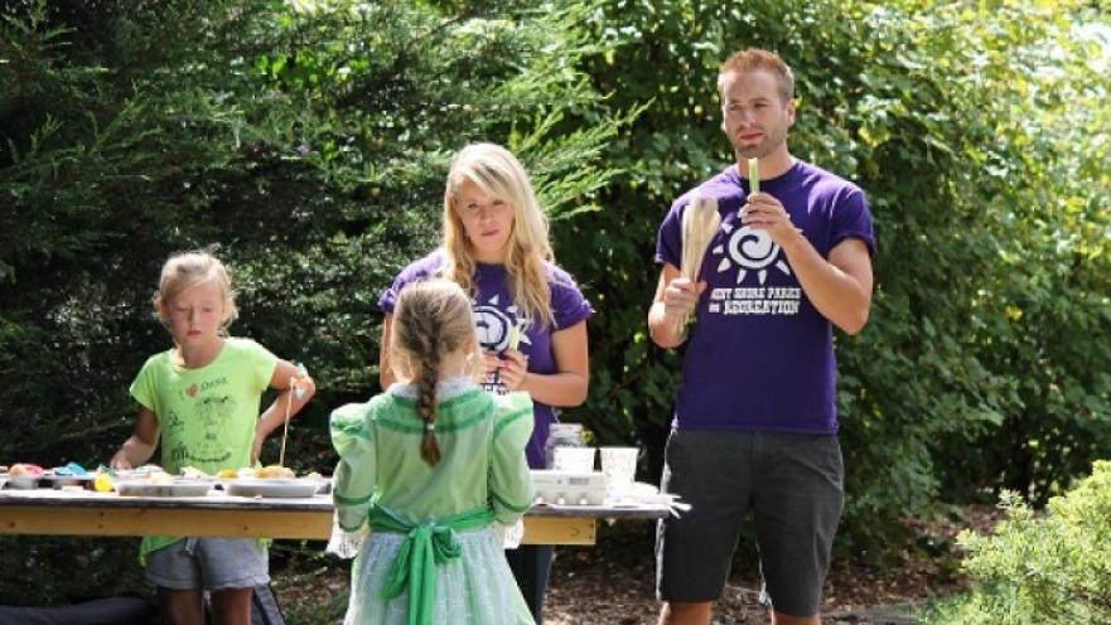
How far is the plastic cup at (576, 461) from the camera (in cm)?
578.4
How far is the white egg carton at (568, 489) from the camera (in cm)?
559.5
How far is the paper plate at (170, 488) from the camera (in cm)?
561.0
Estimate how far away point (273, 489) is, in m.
5.634
